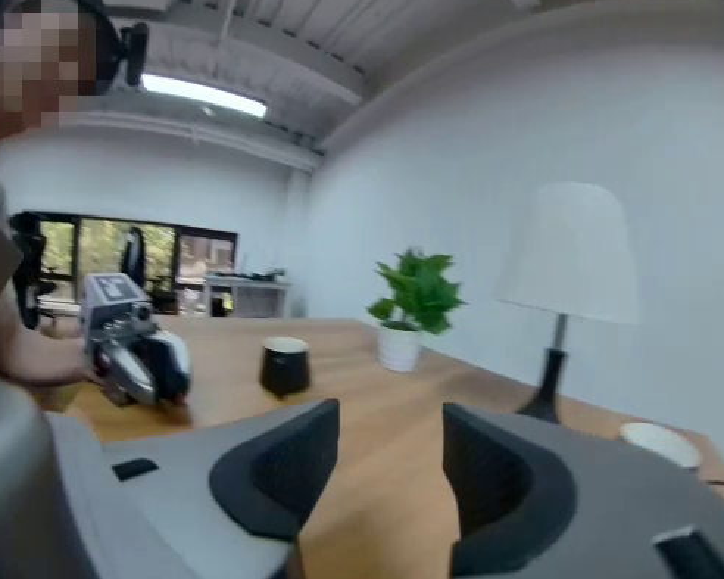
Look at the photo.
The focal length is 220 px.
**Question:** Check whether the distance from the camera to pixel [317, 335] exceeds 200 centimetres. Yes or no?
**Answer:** no

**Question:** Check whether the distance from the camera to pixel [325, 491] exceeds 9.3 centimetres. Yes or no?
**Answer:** yes

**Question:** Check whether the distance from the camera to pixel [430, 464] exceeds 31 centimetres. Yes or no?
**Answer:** no

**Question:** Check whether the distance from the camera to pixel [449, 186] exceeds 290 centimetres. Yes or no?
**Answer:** no

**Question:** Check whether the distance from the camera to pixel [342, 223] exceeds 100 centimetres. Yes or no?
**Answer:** yes

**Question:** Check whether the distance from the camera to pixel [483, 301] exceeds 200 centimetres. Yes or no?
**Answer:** no

